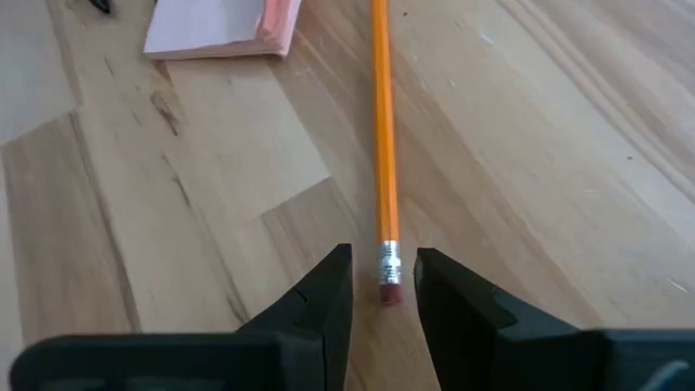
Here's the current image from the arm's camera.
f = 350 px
> From the tips of the fingers, how far forward along the approach axis is the pencil at x=387, y=191?
The along-axis distance from the fingertips to the pencil at x=387, y=191 works out to 2.5 cm.
> From the camera's perspective on the wrist, up or down to point at the pencil at x=387, y=191?
Aiming the end effector at the pencil at x=387, y=191 requires, in the camera image, a move up.
